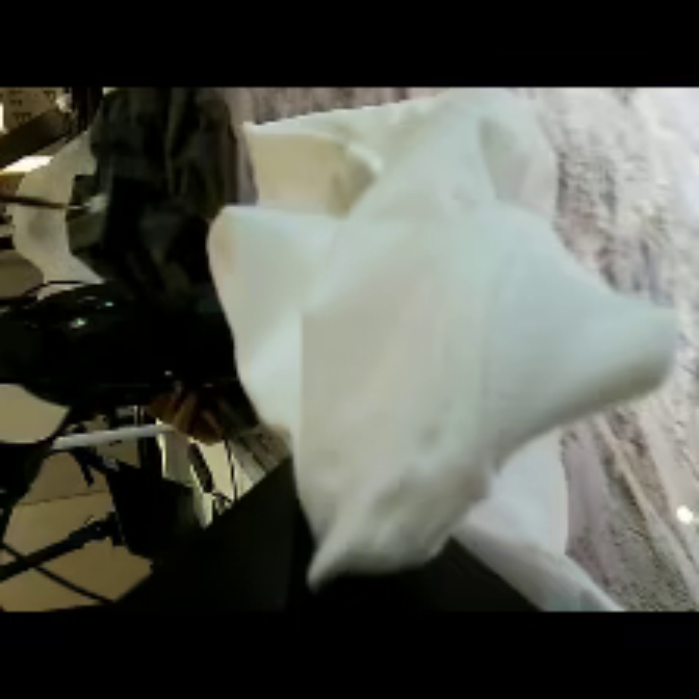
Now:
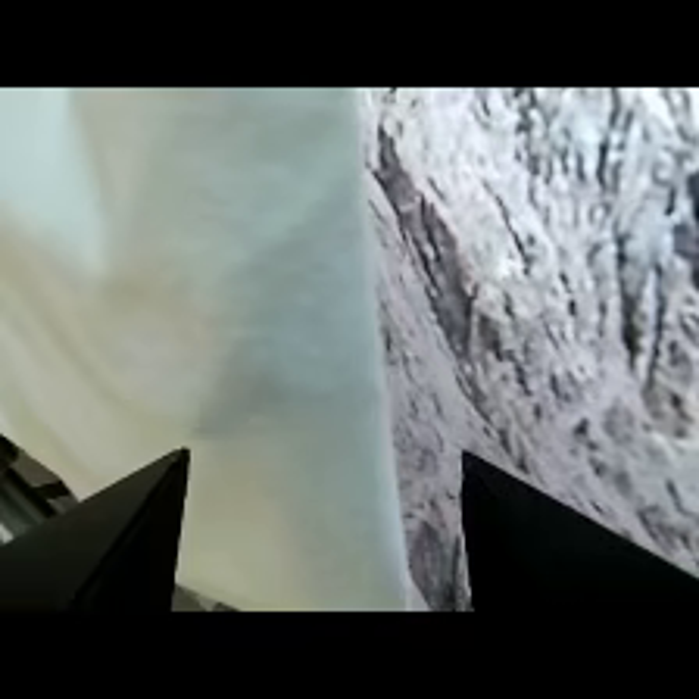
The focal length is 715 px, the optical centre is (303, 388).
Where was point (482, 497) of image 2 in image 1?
on the gripper
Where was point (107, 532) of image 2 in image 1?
on the gripper
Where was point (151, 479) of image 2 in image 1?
on the gripper
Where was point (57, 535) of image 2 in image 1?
on the gripper
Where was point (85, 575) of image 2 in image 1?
on the gripper
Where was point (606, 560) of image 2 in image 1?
on the gripper
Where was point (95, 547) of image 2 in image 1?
on the gripper
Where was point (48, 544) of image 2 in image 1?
on the gripper
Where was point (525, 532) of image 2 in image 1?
on the gripper
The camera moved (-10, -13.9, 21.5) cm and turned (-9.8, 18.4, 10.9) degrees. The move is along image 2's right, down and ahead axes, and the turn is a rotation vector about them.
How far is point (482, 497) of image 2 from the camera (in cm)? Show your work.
Match in image 1: it moves with the camera, so can't triangulate
Depth by eye ≈ 14.7 cm
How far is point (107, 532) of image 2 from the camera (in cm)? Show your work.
Match in image 1: it moves with the camera, so can't triangulate
Depth by eye ≈ 12.2 cm
